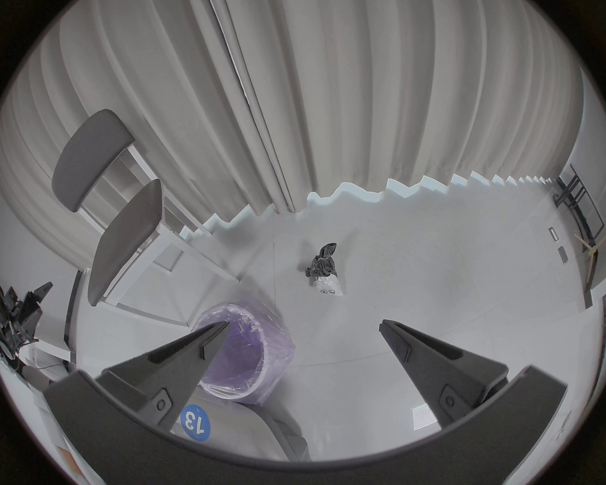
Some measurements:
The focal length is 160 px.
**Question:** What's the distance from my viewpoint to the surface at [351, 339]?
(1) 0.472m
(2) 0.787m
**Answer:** 1

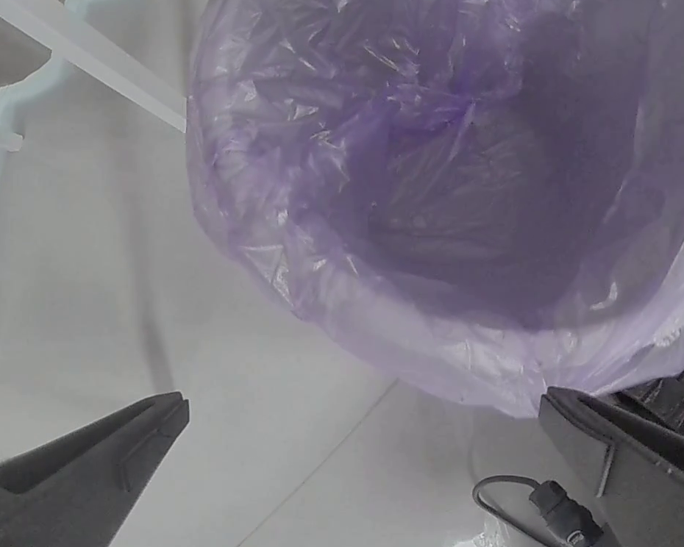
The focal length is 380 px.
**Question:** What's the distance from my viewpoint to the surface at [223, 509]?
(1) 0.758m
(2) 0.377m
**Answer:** 2

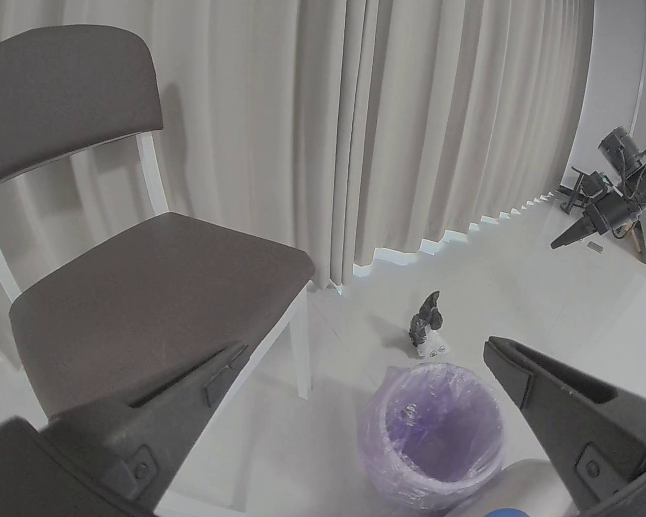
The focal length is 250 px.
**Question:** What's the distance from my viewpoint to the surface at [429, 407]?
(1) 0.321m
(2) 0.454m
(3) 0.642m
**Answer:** 2

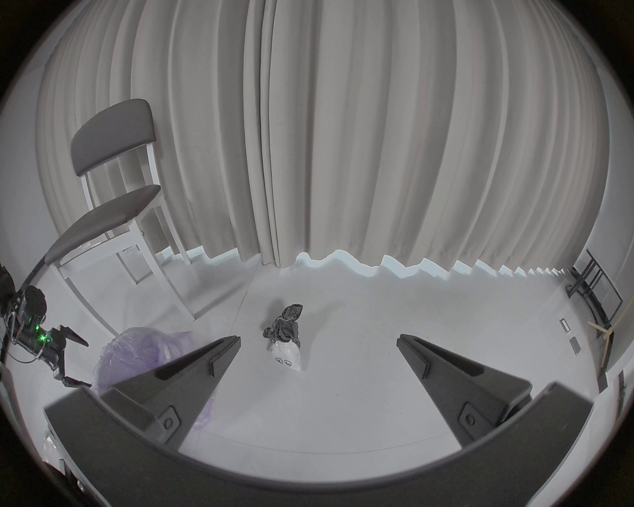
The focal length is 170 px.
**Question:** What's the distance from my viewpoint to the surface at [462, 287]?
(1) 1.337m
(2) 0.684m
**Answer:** 2

